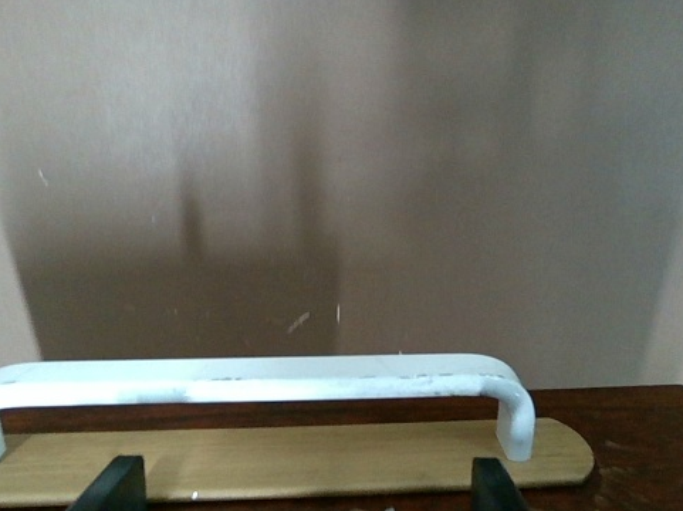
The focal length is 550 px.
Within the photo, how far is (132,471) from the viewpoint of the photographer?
143mm

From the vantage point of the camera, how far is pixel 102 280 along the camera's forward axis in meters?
0.30

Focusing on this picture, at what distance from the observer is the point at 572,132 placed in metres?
0.28

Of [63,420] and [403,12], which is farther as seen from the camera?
[403,12]

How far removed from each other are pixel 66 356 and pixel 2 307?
0.04 m

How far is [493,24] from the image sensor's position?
0.26 metres

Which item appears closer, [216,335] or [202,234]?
[202,234]

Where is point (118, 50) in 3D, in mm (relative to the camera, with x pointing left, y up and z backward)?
(103, 94, -254)

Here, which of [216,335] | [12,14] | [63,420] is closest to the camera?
[63,420]

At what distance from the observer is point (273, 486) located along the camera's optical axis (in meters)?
0.16

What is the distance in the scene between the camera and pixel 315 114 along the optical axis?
0.27m

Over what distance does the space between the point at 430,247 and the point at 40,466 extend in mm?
204

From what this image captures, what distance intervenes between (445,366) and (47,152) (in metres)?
0.22

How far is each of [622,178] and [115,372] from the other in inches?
10.22

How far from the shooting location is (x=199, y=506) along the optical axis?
0.16 metres

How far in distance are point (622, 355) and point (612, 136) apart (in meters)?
0.14

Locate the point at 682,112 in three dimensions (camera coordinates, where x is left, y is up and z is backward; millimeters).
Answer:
(-172, 72, -276)

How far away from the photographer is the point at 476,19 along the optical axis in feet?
0.84

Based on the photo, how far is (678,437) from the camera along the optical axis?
0.20 meters

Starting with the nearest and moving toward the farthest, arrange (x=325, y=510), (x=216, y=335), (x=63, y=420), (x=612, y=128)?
(x=325, y=510)
(x=63, y=420)
(x=612, y=128)
(x=216, y=335)

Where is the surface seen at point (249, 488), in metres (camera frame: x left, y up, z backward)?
(0.027, -0.069, -0.161)

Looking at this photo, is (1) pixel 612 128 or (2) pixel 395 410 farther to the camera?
(1) pixel 612 128

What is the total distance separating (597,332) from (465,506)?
201 mm
